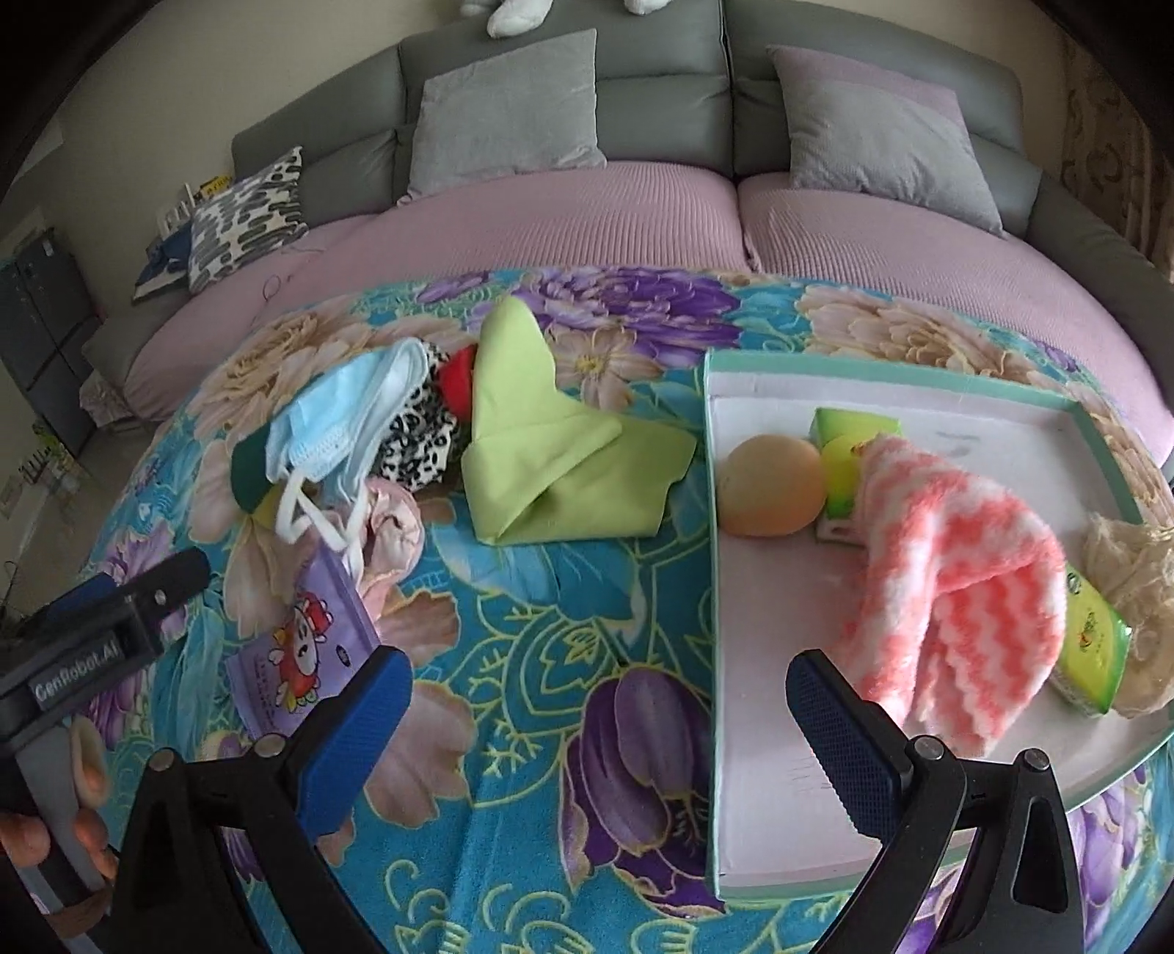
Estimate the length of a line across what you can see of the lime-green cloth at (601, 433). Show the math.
Physical size ≈ 10.8 cm
Endpoints: (473, 416), (695, 446)
Size in pixels = √((695 − 473)² + (446 − 416)²) = 224 px
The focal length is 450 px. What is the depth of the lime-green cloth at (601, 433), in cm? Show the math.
Depth = focal length × physical size ÷ size in pixels = 450 × 10.8 ÷ 224 = 21.7 cm
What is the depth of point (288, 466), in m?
0.156
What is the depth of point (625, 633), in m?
0.172
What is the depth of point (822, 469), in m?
0.166
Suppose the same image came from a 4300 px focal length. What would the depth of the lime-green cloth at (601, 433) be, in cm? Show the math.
Depth = focal length × physical size ÷ size in pixels = 4300 × 10.8 ÷ 224 = 207.3 cm
